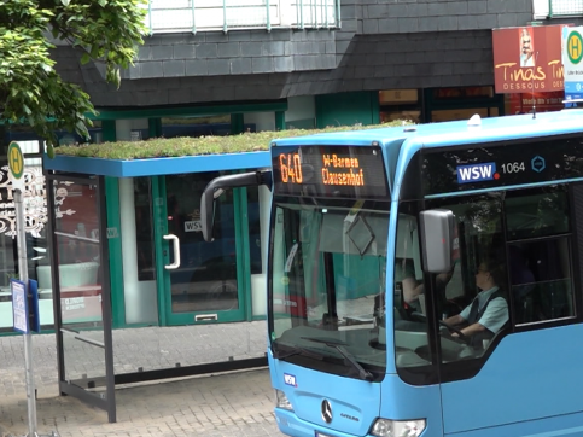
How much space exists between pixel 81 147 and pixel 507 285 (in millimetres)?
5057

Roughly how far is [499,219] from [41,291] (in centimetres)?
863

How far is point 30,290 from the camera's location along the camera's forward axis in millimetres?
10336

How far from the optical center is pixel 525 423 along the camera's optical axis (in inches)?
328

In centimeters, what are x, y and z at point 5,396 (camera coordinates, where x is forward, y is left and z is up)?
(1258, 302, -188)

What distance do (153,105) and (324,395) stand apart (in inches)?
303

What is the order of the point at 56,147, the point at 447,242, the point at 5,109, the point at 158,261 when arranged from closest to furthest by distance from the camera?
the point at 447,242 → the point at 5,109 → the point at 56,147 → the point at 158,261

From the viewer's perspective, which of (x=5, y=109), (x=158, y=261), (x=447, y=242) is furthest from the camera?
(x=158, y=261)

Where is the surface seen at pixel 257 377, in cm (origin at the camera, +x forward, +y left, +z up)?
(1289, 36, -171)

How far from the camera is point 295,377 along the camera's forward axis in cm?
891

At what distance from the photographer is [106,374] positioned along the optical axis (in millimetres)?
11154

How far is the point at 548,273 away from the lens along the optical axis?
27.7 feet

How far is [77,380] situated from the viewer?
12.1 metres

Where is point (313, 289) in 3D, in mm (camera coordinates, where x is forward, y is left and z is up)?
(8707, -158, -514)

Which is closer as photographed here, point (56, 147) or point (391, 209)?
point (391, 209)

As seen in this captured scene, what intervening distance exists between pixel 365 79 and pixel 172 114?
8.99 ft

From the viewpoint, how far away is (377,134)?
8.50 m

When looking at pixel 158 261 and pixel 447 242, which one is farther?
pixel 158 261

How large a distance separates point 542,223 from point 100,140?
855 centimetres

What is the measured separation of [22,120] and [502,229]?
452 cm

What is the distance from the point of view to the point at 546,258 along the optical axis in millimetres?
8448

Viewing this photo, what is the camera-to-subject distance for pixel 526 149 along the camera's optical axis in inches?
332

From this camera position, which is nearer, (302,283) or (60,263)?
(302,283)
